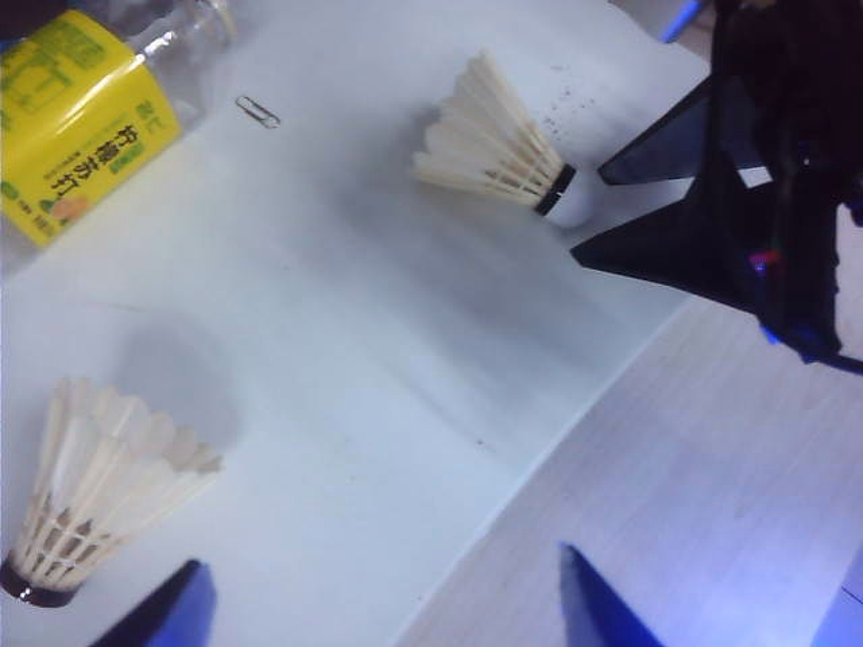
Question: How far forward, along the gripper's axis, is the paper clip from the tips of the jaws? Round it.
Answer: 0.27 metres

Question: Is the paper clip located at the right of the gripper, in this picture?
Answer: No

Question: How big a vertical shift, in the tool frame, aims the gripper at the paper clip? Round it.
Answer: Up by 0.02 metres

